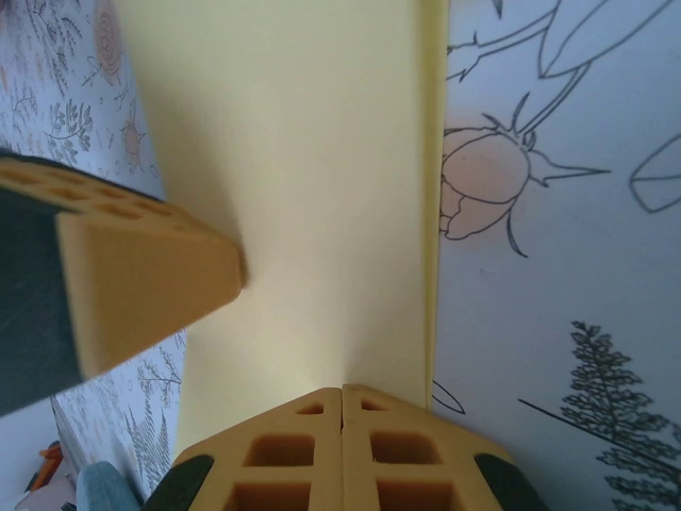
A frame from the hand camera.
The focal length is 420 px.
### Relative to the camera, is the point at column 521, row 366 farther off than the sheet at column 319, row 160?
nope

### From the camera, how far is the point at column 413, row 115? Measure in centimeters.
Its depth is about 6.6 cm.

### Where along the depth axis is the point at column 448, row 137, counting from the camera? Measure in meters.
The camera is 0.063 m from the point at column 448, row 137.

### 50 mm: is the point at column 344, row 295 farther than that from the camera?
yep

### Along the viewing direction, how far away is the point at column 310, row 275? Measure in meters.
0.095 m.

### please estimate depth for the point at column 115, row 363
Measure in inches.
I'd say 3.5 in.

